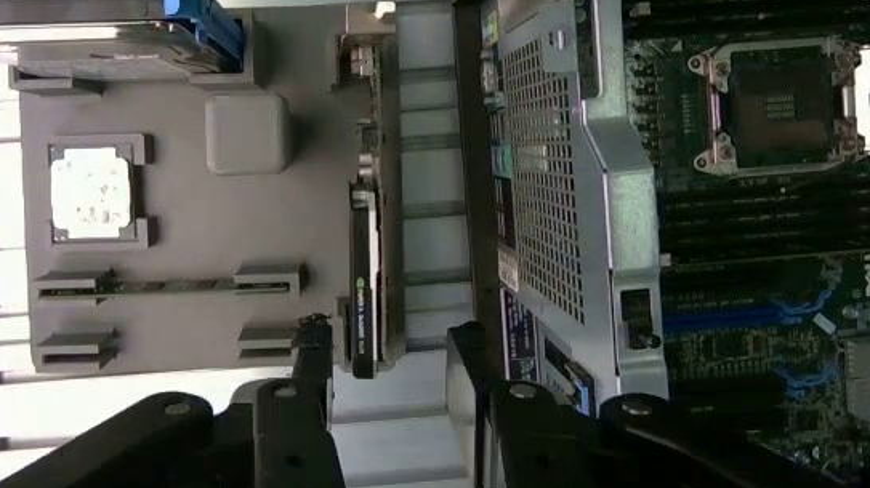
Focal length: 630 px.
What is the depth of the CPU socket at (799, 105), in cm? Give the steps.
Real size ~ 8.2 cm
Endpoints: (708, 111), (854, 102)
Size in pixels = sqrt((854 - 708)**2 + (111 - 102)**2) = 146 px
Depth = focal length * real size / size in pixels = 630 * 8.2 / 146 = 35.4 cm
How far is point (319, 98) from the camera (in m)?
0.36
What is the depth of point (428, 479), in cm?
37.6
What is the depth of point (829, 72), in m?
0.35
